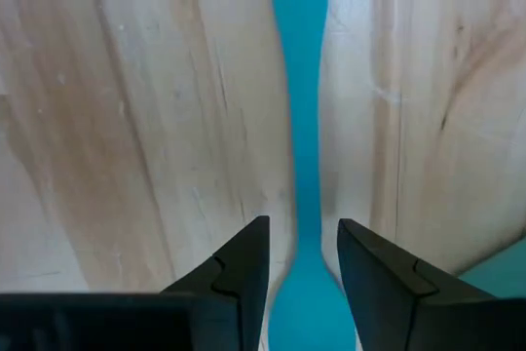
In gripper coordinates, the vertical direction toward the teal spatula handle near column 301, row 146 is up.
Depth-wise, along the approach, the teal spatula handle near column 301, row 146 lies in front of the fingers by 0.8 cm.
